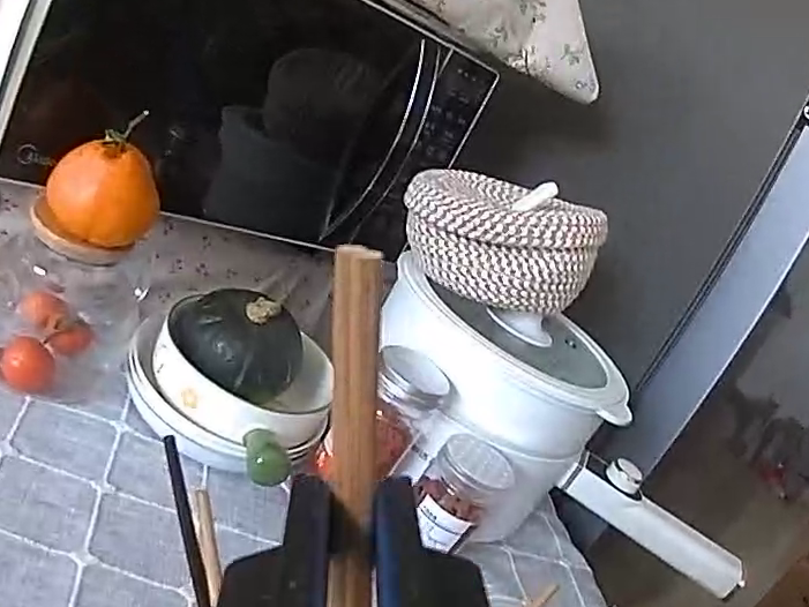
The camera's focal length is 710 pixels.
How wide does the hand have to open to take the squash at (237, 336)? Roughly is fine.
0.11 m
